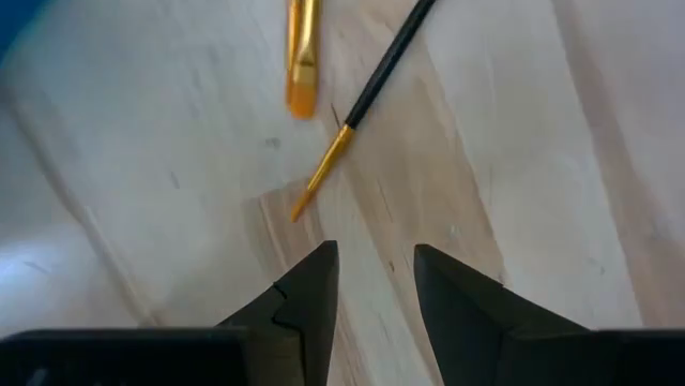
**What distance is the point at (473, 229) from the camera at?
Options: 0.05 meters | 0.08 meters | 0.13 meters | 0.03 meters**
0.13 meters

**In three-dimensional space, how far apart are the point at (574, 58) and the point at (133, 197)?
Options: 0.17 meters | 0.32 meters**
0.17 meters

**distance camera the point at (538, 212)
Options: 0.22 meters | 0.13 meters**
0.13 meters

